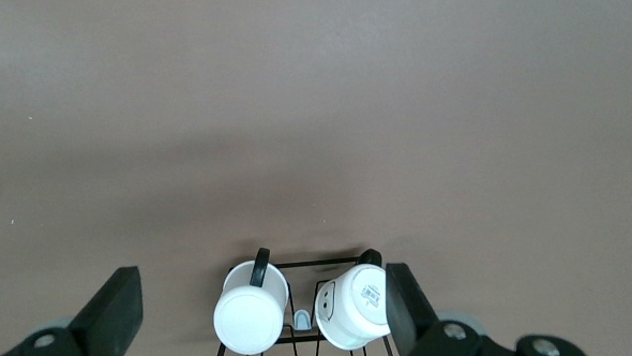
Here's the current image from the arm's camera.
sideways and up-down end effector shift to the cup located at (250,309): Left: 38 millimetres and down: 213 millimetres
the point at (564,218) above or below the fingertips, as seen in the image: Above
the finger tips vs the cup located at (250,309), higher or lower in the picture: Higher
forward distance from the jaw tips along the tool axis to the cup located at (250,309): 326 millimetres
